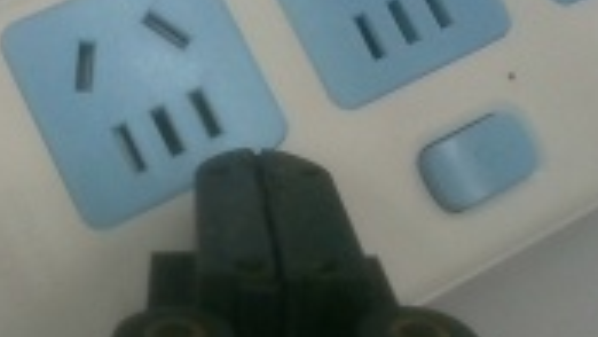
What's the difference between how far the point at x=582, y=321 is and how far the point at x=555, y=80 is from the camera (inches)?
About 1.1 inches.
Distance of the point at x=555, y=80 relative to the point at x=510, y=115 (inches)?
About 0.4 inches.
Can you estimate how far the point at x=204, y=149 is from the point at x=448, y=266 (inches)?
About 1.6 inches.
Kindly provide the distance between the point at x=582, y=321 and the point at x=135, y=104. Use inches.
About 3.9 inches.
